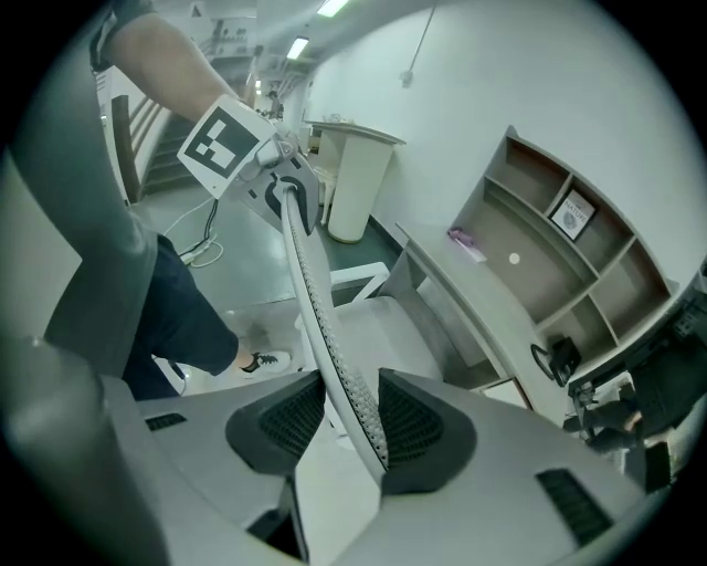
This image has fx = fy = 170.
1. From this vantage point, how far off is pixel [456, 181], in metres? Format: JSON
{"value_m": 0.784}
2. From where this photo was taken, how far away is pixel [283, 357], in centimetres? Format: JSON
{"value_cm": 81.8}
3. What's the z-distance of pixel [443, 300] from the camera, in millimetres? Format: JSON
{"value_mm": 919}
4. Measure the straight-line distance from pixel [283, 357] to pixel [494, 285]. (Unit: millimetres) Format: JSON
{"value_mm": 1081}
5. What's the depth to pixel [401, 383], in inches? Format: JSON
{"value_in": 3.2}
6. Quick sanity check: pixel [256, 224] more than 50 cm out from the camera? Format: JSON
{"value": true}
